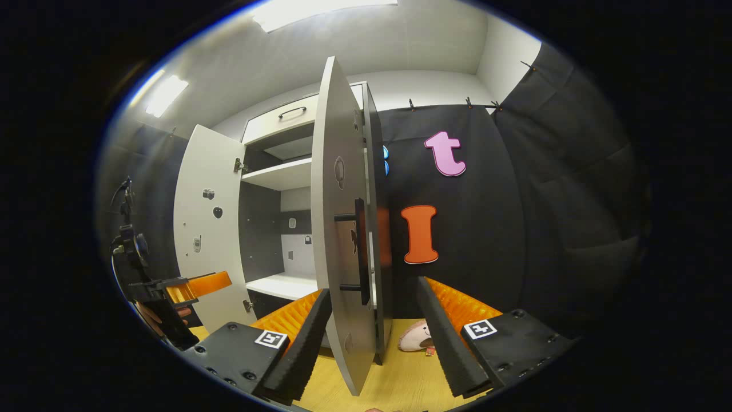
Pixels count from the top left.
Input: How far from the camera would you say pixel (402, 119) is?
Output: I'd say 76.5 cm.
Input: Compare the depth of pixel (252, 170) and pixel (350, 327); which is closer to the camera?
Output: Pixel (350, 327) is closer to the camera.
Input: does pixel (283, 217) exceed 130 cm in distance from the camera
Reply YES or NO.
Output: NO
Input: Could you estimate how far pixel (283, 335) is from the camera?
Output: I'd say 6.4 cm.
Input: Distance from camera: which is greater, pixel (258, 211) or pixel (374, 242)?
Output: Pixel (258, 211), by depth.
